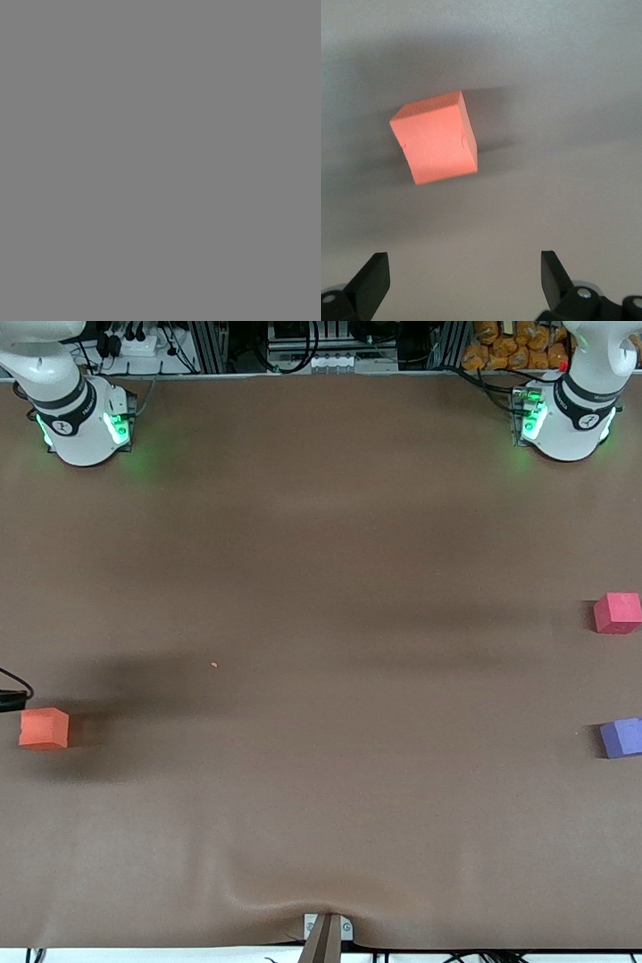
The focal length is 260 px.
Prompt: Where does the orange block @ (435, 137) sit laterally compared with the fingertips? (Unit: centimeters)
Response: 2.9 centimetres to the left

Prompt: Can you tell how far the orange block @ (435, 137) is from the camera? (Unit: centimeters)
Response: ~22.6 centimetres

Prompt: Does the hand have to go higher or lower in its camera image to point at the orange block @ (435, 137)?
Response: up

